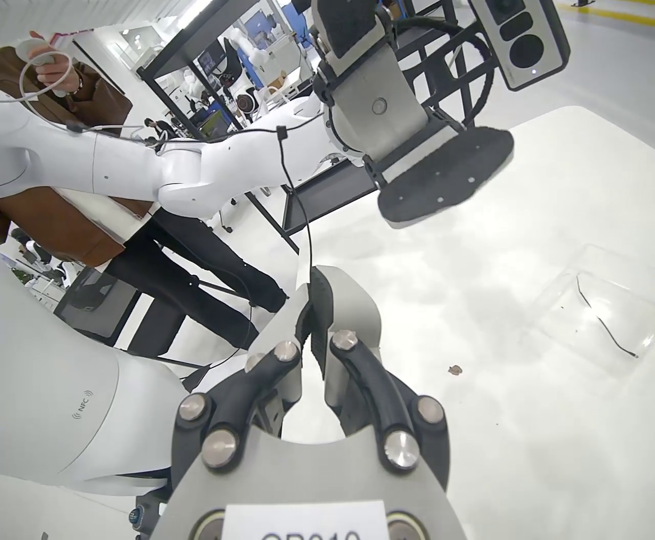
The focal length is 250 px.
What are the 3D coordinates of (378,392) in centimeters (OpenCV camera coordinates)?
(1.7, 3.4, 6.9)

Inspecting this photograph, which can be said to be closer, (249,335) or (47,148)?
(47,148)

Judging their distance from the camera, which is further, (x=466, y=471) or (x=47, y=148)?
(x=47, y=148)

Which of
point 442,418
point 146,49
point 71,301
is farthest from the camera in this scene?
point 146,49

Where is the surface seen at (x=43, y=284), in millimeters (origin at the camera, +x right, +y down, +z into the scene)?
(-2481, 112, 2165)

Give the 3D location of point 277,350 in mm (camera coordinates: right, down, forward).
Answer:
(-13, 27, 84)

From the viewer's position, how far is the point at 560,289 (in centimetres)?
26.0

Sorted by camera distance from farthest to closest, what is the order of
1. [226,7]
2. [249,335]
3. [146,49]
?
[146,49] → [249,335] → [226,7]

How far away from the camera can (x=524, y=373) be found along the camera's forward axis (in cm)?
23.8

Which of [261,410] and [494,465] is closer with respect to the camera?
[261,410]

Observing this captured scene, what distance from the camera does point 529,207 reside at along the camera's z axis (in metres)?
0.331

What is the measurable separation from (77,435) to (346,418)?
0.419 m

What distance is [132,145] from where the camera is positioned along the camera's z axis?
0.362 metres

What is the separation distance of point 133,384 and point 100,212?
1.679 ft

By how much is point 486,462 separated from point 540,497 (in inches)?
1.80

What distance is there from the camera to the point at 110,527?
921 millimetres

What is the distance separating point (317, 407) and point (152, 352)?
94.9cm

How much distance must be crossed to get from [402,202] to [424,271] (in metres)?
0.256

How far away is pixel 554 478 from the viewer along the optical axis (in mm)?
184

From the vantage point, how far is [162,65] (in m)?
0.615

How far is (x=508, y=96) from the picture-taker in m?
1.365

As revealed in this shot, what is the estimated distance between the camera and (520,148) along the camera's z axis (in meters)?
0.394

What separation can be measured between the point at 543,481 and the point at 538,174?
391 millimetres
